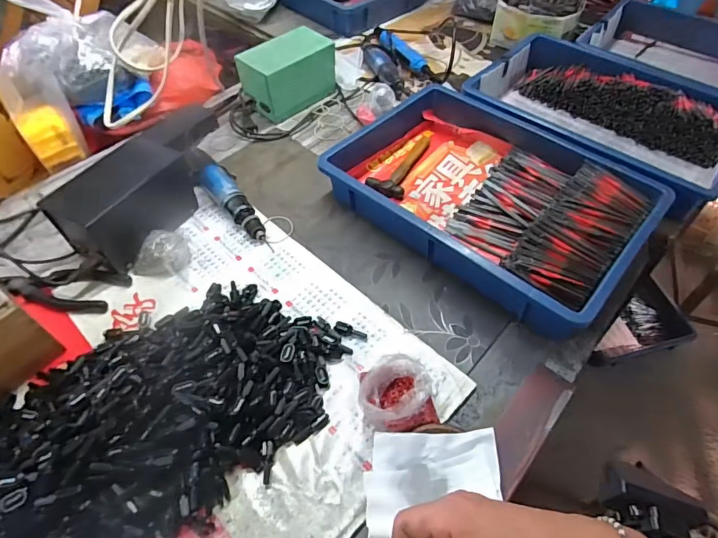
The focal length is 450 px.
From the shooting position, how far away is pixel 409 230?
0.607 metres

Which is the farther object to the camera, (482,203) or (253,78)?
(253,78)

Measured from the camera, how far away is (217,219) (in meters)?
0.705

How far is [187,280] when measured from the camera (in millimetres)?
643

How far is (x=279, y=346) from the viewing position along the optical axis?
0.544m

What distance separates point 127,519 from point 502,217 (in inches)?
22.03

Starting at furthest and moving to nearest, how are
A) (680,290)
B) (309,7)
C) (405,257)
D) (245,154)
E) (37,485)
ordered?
(680,290)
(309,7)
(245,154)
(405,257)
(37,485)

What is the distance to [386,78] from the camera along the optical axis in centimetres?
87.6

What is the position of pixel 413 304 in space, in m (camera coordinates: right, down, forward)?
(0.073, 0.045, 0.597)

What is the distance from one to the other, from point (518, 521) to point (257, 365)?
315 millimetres

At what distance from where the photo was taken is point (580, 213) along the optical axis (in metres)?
0.556

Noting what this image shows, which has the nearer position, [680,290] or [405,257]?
[405,257]

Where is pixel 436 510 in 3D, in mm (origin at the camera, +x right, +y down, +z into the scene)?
(55, 167, 324)

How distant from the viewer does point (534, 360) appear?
53.7cm

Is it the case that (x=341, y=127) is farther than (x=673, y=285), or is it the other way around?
(x=673, y=285)

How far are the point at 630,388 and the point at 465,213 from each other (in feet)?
2.730

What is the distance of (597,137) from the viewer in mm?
780

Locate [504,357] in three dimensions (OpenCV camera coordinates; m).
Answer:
(0.176, 0.105, 0.540)

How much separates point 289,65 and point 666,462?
1.229 m

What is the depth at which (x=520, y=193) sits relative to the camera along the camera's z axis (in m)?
0.645

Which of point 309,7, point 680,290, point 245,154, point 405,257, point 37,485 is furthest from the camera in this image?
point 680,290

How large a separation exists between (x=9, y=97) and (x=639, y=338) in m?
1.489

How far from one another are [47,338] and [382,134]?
0.534 meters
